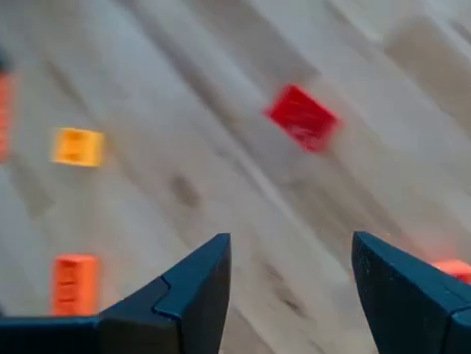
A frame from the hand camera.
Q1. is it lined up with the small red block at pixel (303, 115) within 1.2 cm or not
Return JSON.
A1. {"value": false}

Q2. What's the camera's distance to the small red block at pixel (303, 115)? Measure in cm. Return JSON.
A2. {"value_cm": 25.0}

